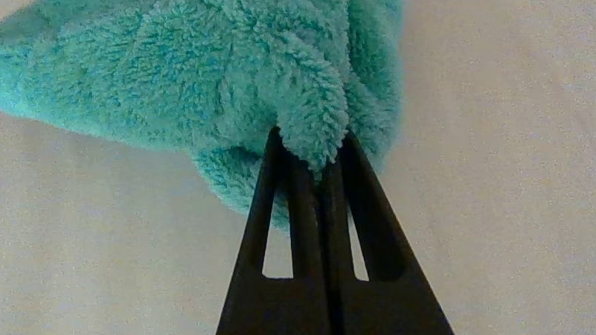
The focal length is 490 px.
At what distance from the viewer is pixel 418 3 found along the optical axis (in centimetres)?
17.9

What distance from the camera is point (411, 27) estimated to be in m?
0.18

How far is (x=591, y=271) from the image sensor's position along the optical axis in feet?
0.48

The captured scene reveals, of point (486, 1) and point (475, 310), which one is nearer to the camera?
point (475, 310)

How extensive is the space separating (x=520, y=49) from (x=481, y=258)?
0.245ft

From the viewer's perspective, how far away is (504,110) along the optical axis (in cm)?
16.4

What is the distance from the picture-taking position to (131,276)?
155 mm

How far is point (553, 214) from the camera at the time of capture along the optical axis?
0.15 m

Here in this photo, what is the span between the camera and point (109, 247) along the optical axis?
0.518 feet

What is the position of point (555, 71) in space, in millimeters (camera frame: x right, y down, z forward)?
(87, -32, 167)

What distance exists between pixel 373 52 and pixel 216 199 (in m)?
0.07

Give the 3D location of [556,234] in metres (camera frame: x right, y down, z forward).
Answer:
(0.077, 0.020, 0.150)

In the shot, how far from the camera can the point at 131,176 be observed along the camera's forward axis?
0.541 feet

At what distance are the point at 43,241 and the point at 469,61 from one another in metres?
0.16

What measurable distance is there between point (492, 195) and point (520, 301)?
0.03 m

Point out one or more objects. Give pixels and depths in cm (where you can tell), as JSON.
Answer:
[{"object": "teal cloth", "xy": [207, 42]}, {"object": "tabletop", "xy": [534, 176], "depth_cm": 15.6}]
